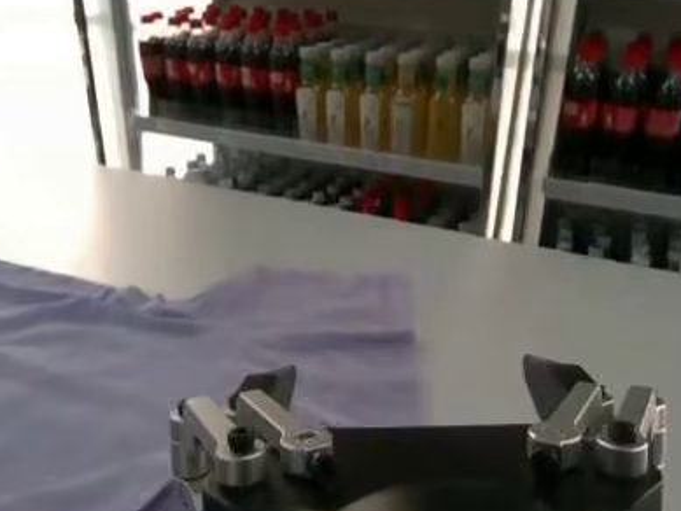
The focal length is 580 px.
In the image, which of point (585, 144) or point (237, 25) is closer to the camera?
point (585, 144)

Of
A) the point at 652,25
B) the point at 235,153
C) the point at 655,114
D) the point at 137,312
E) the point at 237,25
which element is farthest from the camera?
the point at 235,153

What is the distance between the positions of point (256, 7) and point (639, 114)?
37.92 inches

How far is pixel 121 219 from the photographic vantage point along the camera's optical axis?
648mm

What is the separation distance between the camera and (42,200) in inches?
27.37

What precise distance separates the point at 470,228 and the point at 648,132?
40.1 centimetres

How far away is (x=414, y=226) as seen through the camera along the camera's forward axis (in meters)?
0.63

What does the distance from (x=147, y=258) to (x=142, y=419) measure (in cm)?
23.4

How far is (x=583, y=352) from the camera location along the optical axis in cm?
41.2

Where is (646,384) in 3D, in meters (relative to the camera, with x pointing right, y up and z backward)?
(0.210, -0.088, -0.379)

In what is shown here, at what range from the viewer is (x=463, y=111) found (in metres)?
1.08

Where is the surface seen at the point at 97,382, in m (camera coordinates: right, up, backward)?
(-0.153, -0.081, -0.386)

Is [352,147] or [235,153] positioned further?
[235,153]

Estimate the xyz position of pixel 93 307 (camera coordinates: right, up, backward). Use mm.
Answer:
(-187, -39, -464)

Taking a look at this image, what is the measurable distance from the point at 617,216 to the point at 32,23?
2360 millimetres

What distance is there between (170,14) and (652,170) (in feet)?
3.77

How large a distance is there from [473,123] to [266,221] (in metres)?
0.58

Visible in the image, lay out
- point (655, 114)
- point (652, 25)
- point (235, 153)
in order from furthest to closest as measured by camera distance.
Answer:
point (235, 153), point (652, 25), point (655, 114)

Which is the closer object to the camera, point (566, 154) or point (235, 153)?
point (566, 154)

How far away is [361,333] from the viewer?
429mm

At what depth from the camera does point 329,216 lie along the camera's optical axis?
656mm

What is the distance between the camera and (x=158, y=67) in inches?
54.54

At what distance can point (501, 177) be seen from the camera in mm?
954
